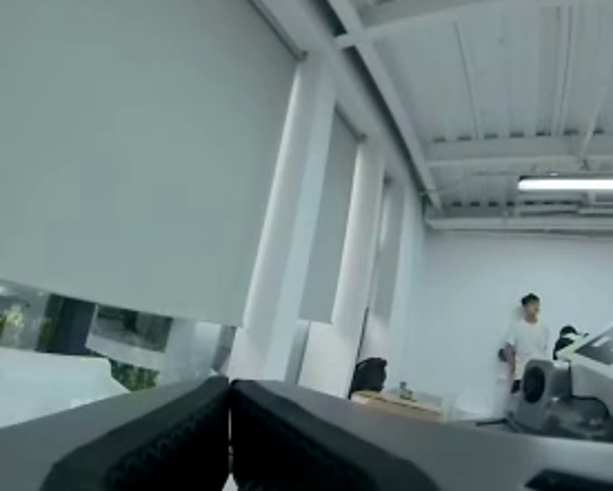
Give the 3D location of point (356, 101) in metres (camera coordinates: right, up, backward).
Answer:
(0.378, 1.004, -2.278)

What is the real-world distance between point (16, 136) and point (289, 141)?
1.317 meters

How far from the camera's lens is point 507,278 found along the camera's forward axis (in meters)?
4.048

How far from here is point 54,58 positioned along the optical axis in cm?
68.8

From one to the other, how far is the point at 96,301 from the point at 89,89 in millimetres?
664

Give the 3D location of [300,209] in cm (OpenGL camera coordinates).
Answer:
(-2.4, 17.4, -165.2)

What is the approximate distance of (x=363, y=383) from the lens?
2.473 metres

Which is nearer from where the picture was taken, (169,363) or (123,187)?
(123,187)

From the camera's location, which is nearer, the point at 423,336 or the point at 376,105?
the point at 376,105

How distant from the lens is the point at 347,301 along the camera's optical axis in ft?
8.271

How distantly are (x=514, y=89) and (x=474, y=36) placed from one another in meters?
0.678

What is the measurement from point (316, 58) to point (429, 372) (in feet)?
12.188

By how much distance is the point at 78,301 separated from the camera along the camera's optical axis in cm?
88.4

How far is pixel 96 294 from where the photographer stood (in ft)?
2.959

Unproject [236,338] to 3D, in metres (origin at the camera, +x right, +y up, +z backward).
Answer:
(-0.321, -0.450, -1.562)

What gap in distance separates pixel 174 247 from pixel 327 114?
3.901 feet

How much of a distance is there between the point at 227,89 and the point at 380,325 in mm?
2629

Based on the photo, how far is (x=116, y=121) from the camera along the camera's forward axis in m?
0.900

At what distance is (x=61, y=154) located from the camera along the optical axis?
2.480ft

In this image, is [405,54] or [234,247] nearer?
[234,247]

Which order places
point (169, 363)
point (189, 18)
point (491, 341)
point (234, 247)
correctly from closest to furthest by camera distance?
point (189, 18) → point (234, 247) → point (169, 363) → point (491, 341)

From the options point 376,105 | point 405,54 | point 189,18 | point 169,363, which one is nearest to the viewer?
point 189,18

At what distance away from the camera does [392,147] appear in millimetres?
2909
